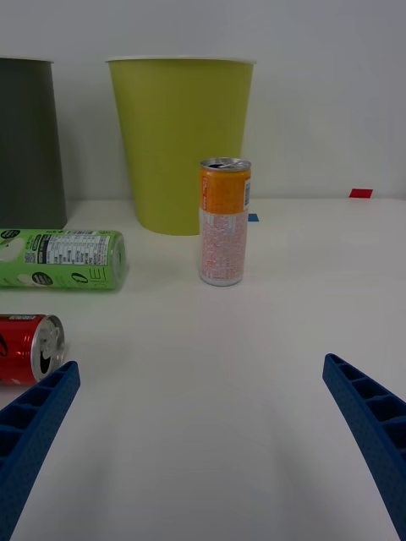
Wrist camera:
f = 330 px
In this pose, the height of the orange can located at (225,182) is 5.3 inches.
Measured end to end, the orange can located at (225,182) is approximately 5.4 inches.
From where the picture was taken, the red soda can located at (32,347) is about 9.2 inches away.
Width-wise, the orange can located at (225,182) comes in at 2.0 inches.
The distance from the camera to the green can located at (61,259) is 13.3 inches.
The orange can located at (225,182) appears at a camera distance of 12.5 inches.
